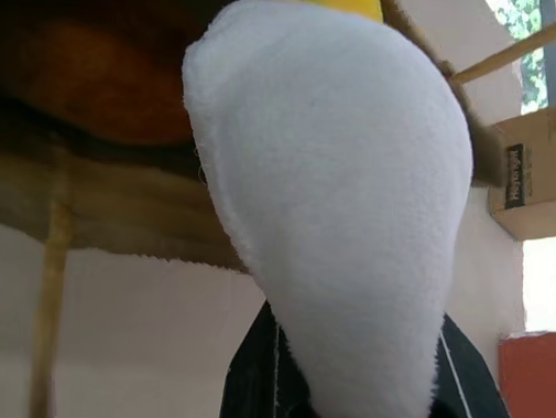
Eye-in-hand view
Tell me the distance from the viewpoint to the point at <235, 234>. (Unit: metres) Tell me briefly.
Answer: Relative to the camera, the point at <235, 234> sits at a depth of 0.061 metres.
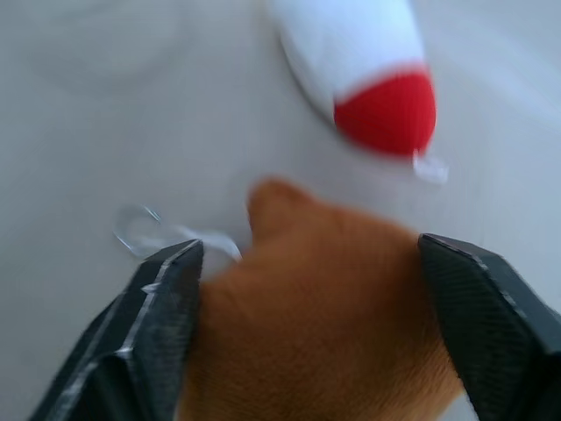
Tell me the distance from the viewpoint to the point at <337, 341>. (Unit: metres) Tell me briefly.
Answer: Relative to the camera, the point at <337, 341> sits at a depth of 0.084 metres.
